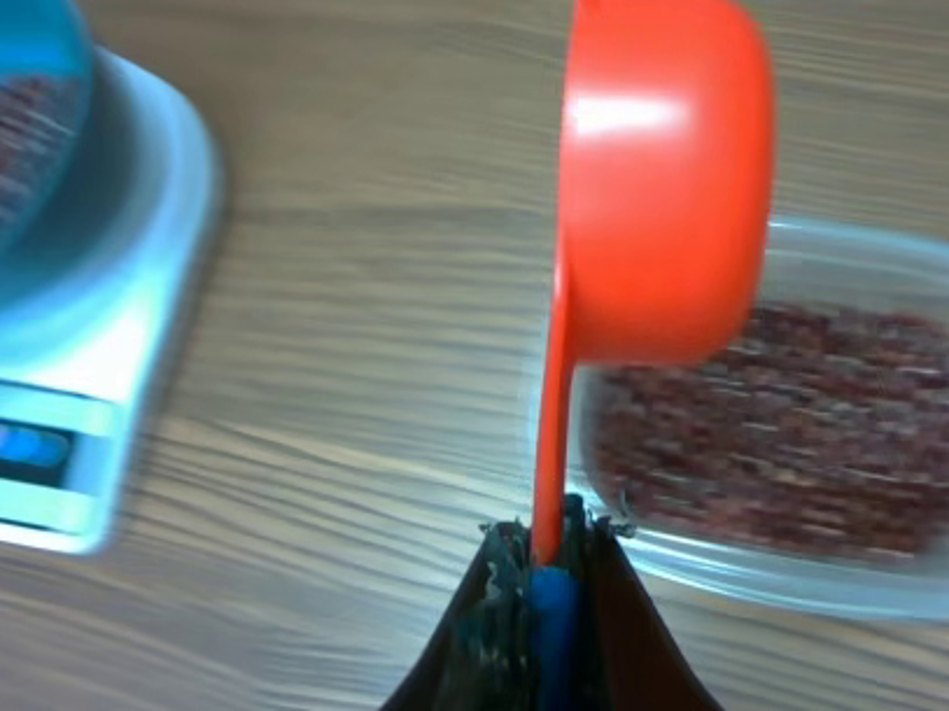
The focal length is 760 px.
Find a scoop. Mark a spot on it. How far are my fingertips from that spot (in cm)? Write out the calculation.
Where the fingertips would meet: at (570, 566), depth ~ 9.5 cm
Scoop: at (668, 96), depth ~ 10.0 cm
Ahead = object depth - fingertip depth = 10.0 - 9.5 = 0.5 cm
Right of the fingertips ~ 1.3 cm
Down from the fingertips ~ -6.0 cm
Distance = sqrt(ahead**2 + right**2 + down**2) = sqrt(0.5**2 + 1.3**2 + (-6.0)**2) = 6.2 cm
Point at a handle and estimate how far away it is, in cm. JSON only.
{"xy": [549, 476], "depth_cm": 8.7}
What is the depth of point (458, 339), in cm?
33.0
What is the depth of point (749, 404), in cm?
27.2
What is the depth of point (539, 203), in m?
0.348
